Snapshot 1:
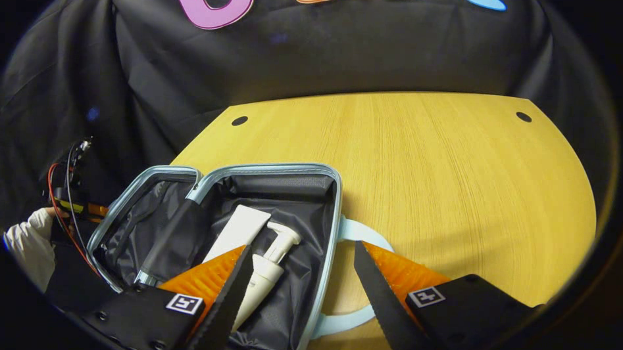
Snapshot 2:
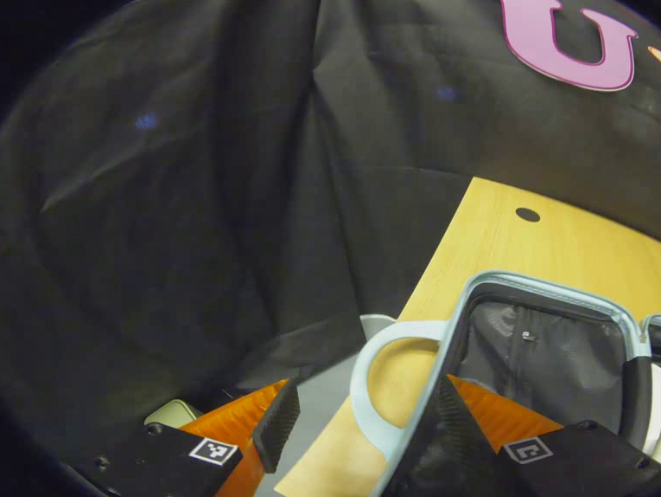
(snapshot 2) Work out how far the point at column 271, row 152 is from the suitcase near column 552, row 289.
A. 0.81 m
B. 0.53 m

B

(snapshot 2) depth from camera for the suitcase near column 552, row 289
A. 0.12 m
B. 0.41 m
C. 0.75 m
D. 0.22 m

D

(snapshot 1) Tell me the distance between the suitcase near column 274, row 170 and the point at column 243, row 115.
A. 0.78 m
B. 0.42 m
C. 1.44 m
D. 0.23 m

B

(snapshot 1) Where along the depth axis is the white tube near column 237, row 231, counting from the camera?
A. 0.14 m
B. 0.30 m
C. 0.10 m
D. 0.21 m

B

